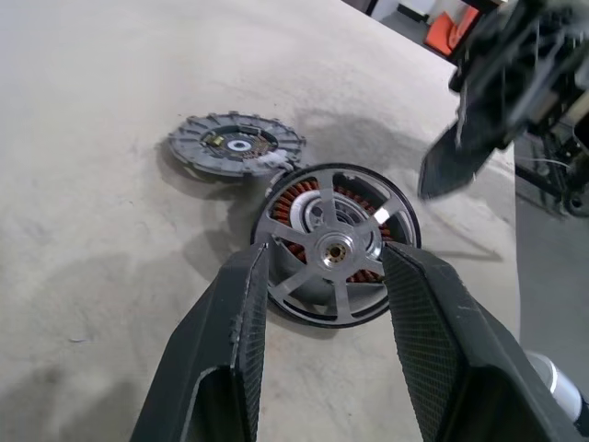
What's the distance to the rotor at (333, 247) from the camera position in cm? About 18.2 cm
What's the distance to the spot at pixel (327, 285) from the camera position in cm? About 18.2 cm
What's the distance to the spot at pixel (232, 168) from the camera position in cm? About 22.3 cm
